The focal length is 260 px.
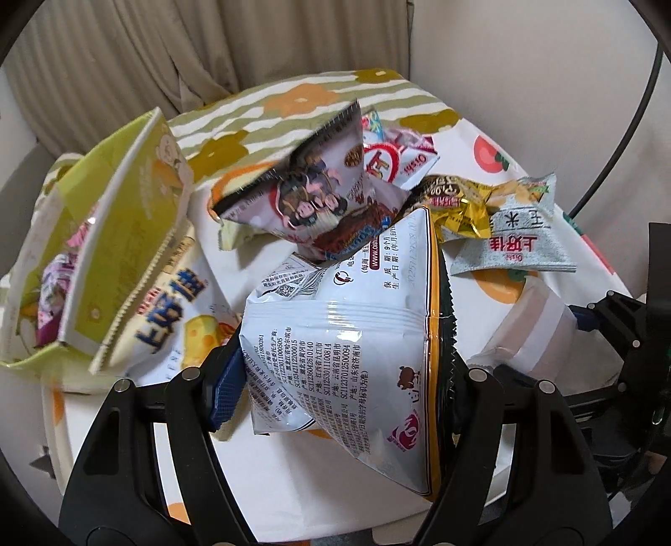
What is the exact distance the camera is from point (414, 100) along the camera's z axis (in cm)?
77.5

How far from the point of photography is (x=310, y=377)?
74mm

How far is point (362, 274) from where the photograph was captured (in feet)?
0.28

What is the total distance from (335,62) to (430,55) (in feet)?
1.53

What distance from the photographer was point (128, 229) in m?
0.18

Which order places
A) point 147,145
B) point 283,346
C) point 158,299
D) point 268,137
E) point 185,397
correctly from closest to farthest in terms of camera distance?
point 185,397 < point 283,346 < point 158,299 < point 147,145 < point 268,137

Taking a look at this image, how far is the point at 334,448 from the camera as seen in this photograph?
0.14m

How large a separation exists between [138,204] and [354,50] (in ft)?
4.12

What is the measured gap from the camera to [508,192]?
0.648ft

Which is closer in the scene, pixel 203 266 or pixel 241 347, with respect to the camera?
pixel 241 347

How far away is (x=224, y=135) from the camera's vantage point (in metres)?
0.73

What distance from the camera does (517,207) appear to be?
0.19m

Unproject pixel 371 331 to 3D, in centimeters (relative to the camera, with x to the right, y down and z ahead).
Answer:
(1.0, 2.0, 7.1)

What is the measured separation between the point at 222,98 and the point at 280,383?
127.6 centimetres

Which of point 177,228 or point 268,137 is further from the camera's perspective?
point 268,137

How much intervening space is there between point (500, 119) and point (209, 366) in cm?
102.3

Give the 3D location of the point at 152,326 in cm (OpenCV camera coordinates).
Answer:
(-12.0, 4.2, 13.3)

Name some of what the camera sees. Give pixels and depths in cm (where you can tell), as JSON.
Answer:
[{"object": "purple chocolate bag", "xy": [319, 198]}, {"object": "green storage bag", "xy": [113, 252], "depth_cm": 15.6}]
